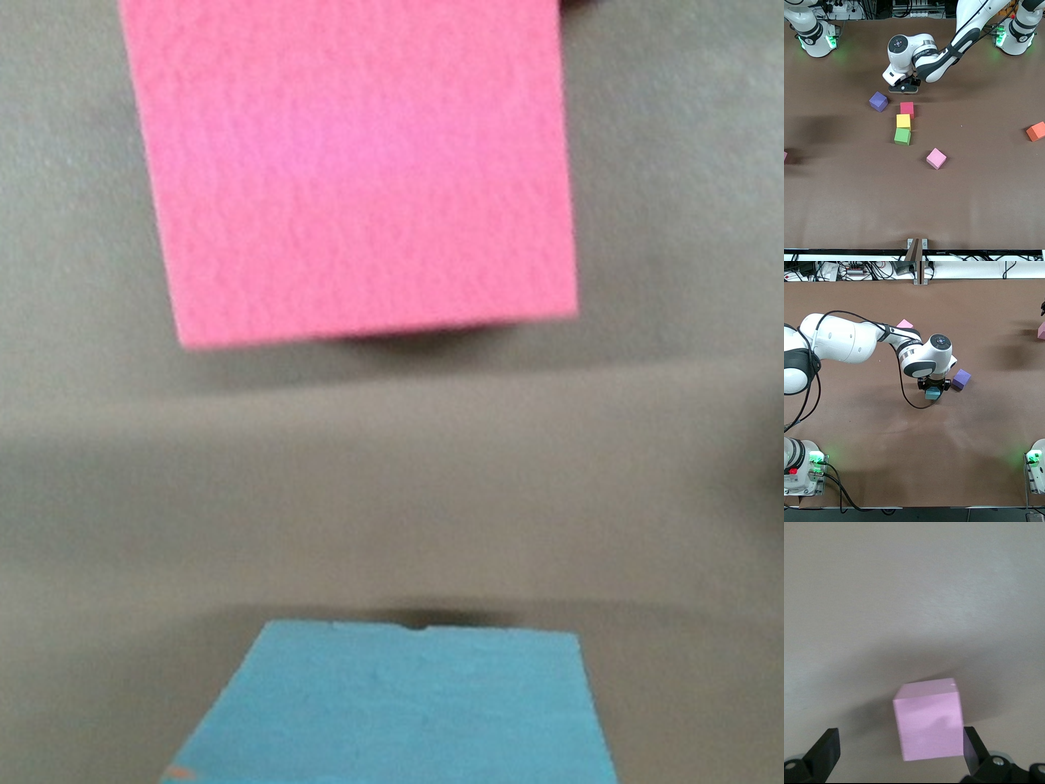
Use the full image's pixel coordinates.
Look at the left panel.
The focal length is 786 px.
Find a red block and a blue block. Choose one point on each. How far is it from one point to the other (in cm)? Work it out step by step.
Red block: pixel (356, 164), depth ≈ 10.6 cm
Blue block: pixel (397, 738), depth ≈ 11.4 cm
Offset in the image plane ≈ 8.0 cm
Depth offset = 11.4 - 10.6 = 0.8 cm
Straight-line distance = √(offset in the image plane² + depth offset²) = √(8.0² + 0.8²) = 8.0 cm
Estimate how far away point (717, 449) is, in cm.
17.4
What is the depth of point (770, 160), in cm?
15.9
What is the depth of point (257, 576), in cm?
18.5
